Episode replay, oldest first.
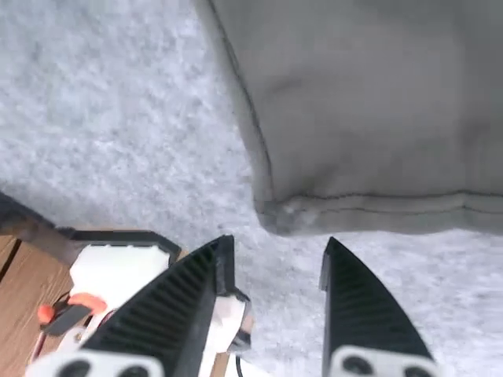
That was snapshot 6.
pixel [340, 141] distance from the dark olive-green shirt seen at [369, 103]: 1.6 centimeters
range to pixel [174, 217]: 16.6 centimeters
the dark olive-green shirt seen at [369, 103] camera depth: 10.1 centimeters
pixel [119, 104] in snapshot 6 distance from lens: 12.4 centimeters
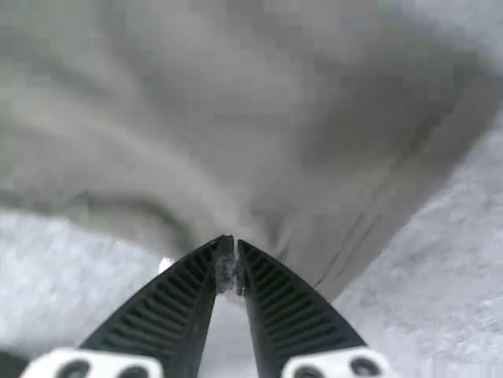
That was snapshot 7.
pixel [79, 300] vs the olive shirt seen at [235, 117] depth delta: 7.4 centimeters
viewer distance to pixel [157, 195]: 18.4 centimeters
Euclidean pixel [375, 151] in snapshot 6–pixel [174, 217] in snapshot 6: 9.6 centimeters
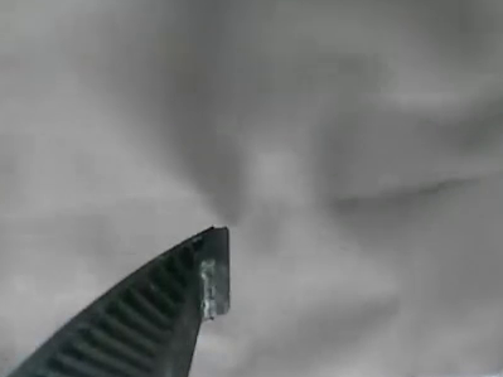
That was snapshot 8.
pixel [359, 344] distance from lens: 19.1 centimeters
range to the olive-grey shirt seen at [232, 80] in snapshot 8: 13.3 centimeters
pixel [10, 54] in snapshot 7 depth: 14.9 centimeters
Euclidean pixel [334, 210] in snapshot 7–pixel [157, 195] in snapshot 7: 9.1 centimeters
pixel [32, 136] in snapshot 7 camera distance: 17.0 centimeters
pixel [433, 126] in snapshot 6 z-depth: 10.2 centimeters
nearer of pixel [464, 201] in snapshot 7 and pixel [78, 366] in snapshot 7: pixel [78, 366] in snapshot 7
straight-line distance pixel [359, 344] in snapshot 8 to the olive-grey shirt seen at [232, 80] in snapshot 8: 10.4 centimeters
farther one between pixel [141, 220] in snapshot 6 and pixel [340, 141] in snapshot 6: pixel [141, 220] in snapshot 6
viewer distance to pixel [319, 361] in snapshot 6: 25.0 centimeters
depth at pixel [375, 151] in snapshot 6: 11.3 centimeters
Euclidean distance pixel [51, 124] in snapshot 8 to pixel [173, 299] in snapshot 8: 5.9 centimeters
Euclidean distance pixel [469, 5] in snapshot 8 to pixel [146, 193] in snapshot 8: 9.2 centimeters
